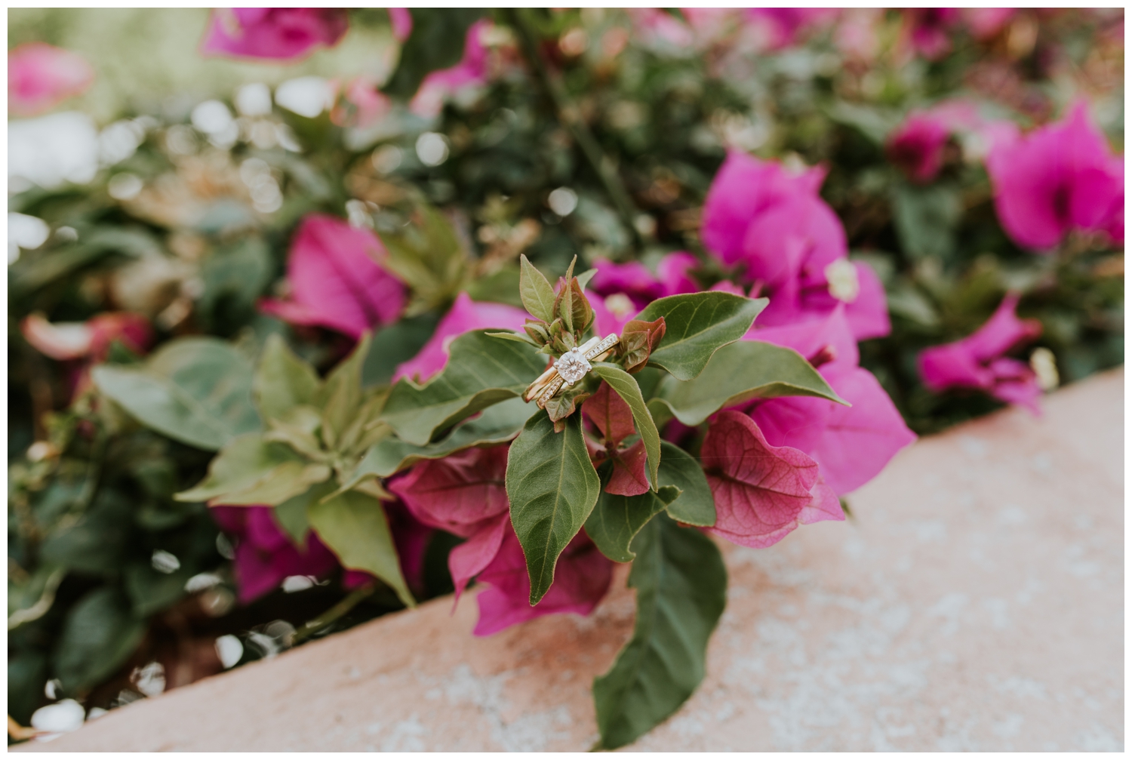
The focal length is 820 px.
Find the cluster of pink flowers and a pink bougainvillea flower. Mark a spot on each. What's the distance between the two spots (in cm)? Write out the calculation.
Cluster of pink flowers: pixel (789, 246), depth ≈ 16.7 cm
Pink bougainvillea flower: pixel (309, 558), depth ≈ 19.1 cm
Offset in the image plane ≈ 12.6 cm
Depth offset = 19.1 - 16.7 = 2.4 cm
Total distance = √(offset in the image plane² + depth offset²) = √(12.6² + 2.4²) = 12.8 cm
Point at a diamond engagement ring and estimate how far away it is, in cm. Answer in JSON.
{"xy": [568, 369], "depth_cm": 11.9}
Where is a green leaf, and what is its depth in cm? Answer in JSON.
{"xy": [661, 630], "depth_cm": 15.5}
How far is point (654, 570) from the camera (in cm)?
15.6
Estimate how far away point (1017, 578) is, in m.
0.187
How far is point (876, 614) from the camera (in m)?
0.178
